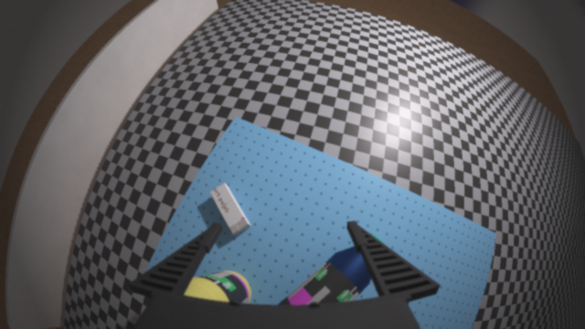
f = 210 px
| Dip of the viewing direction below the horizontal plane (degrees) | 67 |
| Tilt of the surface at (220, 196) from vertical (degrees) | 90 |
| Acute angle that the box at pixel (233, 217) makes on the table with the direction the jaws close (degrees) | 57 |
